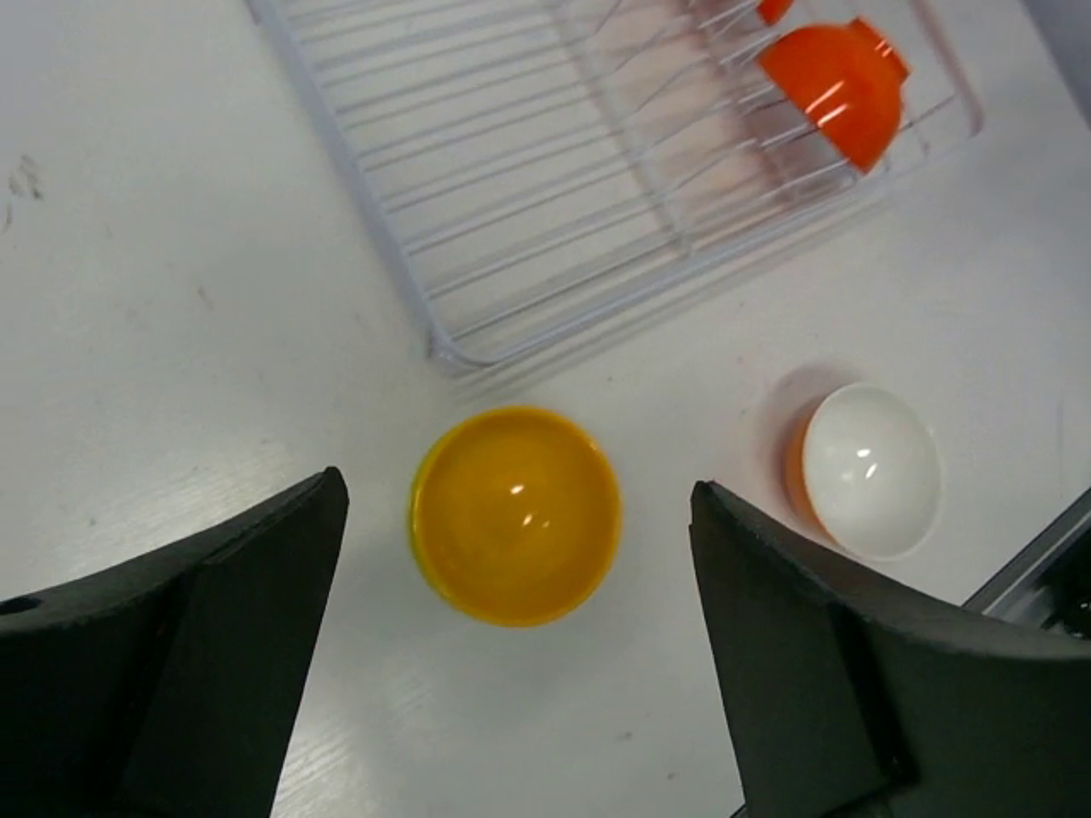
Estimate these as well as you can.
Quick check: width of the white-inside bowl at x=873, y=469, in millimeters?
107 millimeters
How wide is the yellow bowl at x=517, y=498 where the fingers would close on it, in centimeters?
11.3 centimeters
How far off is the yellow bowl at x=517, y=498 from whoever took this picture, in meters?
0.378 meters
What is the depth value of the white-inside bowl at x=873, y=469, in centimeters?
48.9 centimeters
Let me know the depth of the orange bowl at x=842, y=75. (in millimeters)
410 millimeters
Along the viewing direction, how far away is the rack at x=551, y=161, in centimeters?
45.6 centimeters
